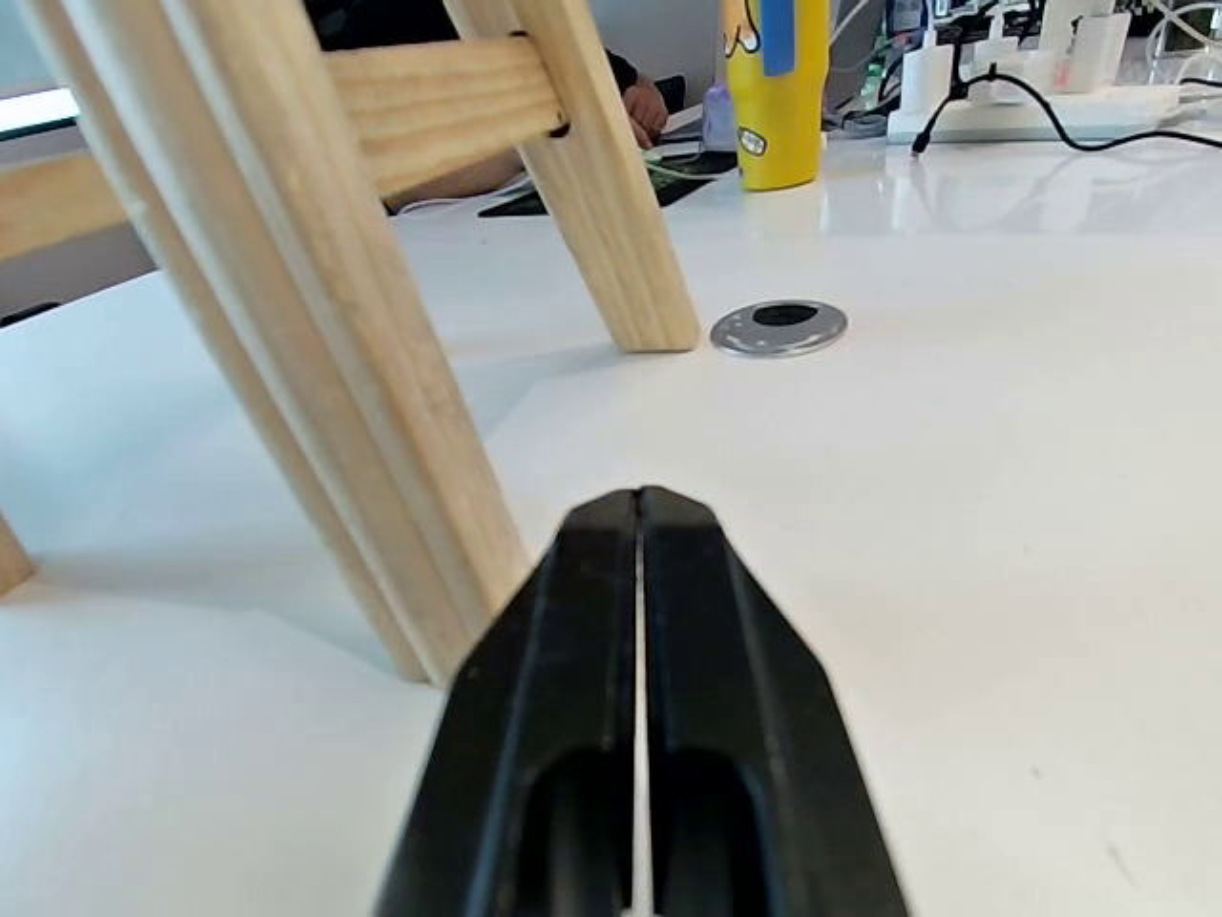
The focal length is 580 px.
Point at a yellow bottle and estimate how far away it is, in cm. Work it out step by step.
Pixel: (772, 86)
Edge pixels: (730, 96), (823, 96)
Apparent span = 823 - 730 = 93 px
True span ≈ 7.6 cm
Depth = focal length · true span / apparent span = 580 · 7.6 / 93 = 47.4 cm
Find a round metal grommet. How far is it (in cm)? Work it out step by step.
Pixel: (779, 329)
Edge pixels: (711, 329), (844, 329)
Apparent span = 844 - 711 = 133 px
True span ≈ 5.8 cm
Depth = focal length · true span / apparent span = 580 · 5.8 / 133 = 25.3 cm
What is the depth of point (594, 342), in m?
0.290
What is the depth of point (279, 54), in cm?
8.3
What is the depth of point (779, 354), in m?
0.240
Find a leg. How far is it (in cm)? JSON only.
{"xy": [344, 381], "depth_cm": 10.0}
